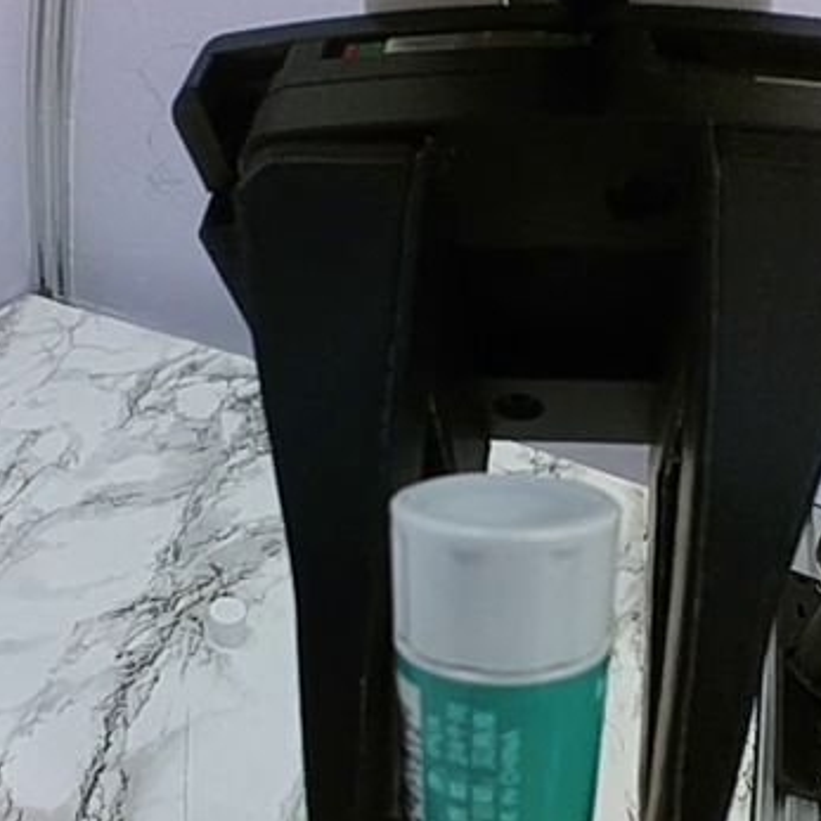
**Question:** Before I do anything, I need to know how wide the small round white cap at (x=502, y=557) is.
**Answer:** It measures about 1.8 cm.

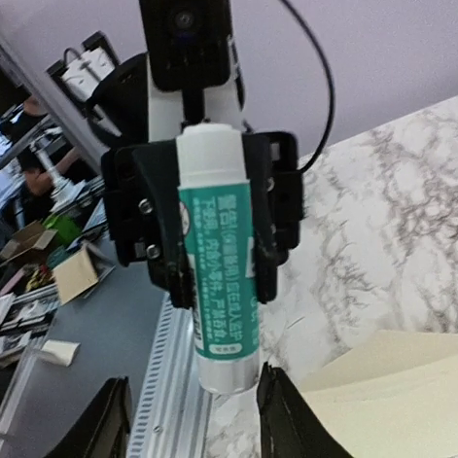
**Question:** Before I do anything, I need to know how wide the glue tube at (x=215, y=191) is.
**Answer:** It measures about 1.7 cm.

